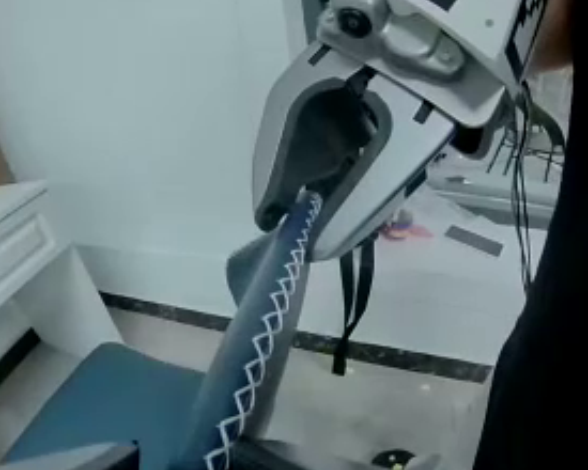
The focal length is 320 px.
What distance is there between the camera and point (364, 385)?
3.250 ft

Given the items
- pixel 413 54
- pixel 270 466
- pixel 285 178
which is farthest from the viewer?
pixel 285 178

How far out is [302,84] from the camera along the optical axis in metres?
0.188

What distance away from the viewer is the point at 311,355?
42.44 inches

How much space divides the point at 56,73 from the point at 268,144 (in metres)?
0.971

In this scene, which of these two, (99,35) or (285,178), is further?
(99,35)

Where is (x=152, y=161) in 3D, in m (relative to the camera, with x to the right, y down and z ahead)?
(-0.389, -0.224, 0.865)

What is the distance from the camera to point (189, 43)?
67.5 centimetres

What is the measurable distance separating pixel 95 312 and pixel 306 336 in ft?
2.249

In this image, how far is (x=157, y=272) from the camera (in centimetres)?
110.4

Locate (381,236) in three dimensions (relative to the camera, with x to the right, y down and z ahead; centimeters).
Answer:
(24.7, 0.0, 95.5)

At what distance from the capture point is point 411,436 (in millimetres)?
863

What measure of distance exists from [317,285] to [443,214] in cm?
43.9

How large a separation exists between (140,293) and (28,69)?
0.931m

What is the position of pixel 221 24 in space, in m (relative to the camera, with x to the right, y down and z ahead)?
(-0.127, -0.459, 0.644)

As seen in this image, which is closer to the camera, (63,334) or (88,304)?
(88,304)

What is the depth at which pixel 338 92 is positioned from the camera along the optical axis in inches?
7.30

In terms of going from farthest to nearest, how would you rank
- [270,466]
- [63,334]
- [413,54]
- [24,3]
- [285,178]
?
1. [63,334]
2. [24,3]
3. [285,178]
4. [413,54]
5. [270,466]

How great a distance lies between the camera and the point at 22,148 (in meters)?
0.925

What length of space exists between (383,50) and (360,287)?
80.5 centimetres

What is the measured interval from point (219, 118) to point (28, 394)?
1218 mm

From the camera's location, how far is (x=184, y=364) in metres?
1.037

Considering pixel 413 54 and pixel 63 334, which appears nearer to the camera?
pixel 413 54
